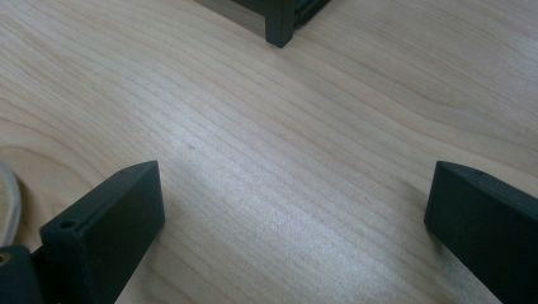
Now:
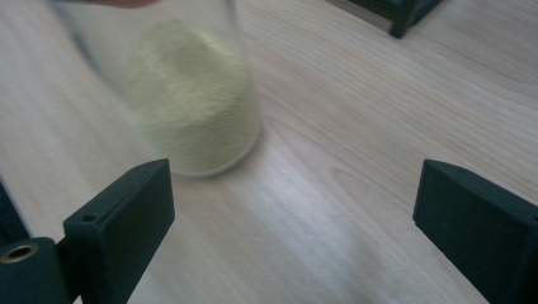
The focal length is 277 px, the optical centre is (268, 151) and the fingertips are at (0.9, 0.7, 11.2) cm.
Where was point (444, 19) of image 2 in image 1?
[347, 14]
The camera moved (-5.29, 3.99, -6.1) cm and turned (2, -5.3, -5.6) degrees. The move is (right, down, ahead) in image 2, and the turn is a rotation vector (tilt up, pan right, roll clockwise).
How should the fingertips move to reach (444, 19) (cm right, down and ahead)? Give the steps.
In image 1: (347, 14)
Lens distortion: too large to triangulate
Depth ~ 21.8 cm
Right of the camera ~ 14.0 cm
Down from the camera ~ -10.5 cm
Offset = (right, down, depth) - fingertips = (14.0, -10.5, 21.8) - (0.9, 0.7, 11.2) = (13.1, -11.2, 10.6) cm
Would closing now pinch that exact spot? no
